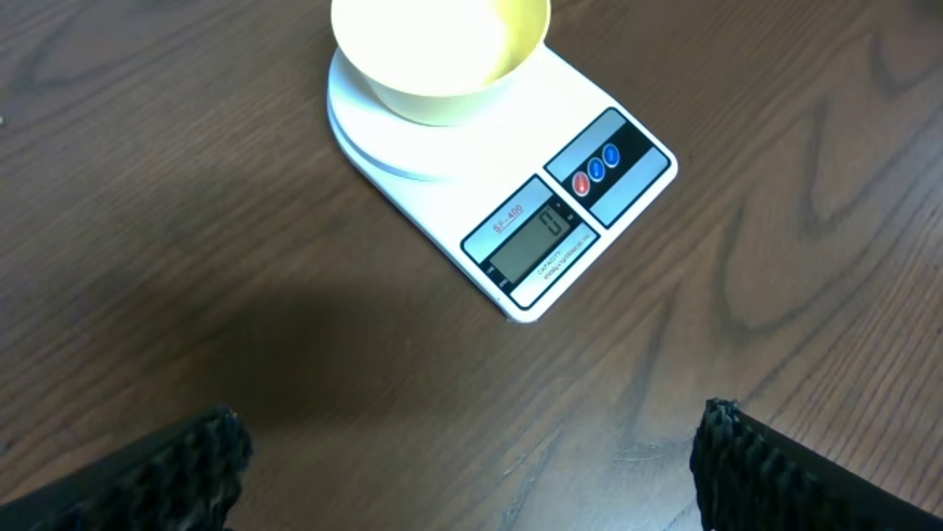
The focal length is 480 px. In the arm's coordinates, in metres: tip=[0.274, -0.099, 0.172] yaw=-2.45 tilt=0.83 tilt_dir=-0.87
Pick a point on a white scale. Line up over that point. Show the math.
White scale: at (522, 185)
Spot straight below the gripper: (472, 447)
Gap right in the picture ≈ 0.028 m
Gap up in the picture ≈ 0.150 m
Picture right, in the arm's axes = (cos(yaw), sin(yaw)) = (cos(-2.45), sin(-2.45)) = (-0.770, -0.638)
Picture up, in the arm's axes = (-sin(yaw), cos(yaw)) = (0.638, -0.770)
Move = gap right * picture right + gap up * picture up = 0.028 * (-0.770, -0.638) + 0.150 * (0.638, -0.770) = (0.074, -0.133) m
New position = tip + move = (0.274, -0.099) + (0.074, -0.133) = (0.348, -0.232) m
Length of the move = sqrt(0.074^2 + (-0.133)^2) = 0.152 m
Lined up before moving (within 0.02 m)? 0.152 >= 0.02, so no
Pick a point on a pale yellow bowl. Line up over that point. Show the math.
Pale yellow bowl: at (436, 52)
Spot straight below the gripper: (472, 447)
Gap right in the picture ≈ -0.025 m
Gap up in the picture ≈ 0.226 m
Picture right, in the arm's axes = (cos(yaw), sin(yaw)) = (cos(-2.45), sin(-2.45)) = (-0.770, -0.638)
Picture up, in the arm's axes = (-sin(yaw), cos(yaw)) = (0.638, -0.770)
Move = gap right * picture right + gap up * picture up = -0.025 * (-0.770, -0.638) + 0.226 * (0.638, -0.770) = (0.163, -0.158) m
New position = tip + move = (0.274, -0.099) + (0.163, -0.158) = (0.437, -0.257) m
Length of the move = sqrt(0.163^2 + (-0.158)^2) = 0.227 m
Lined up before moving (within 0.02 m)? 0.227 >= 0.02, so no
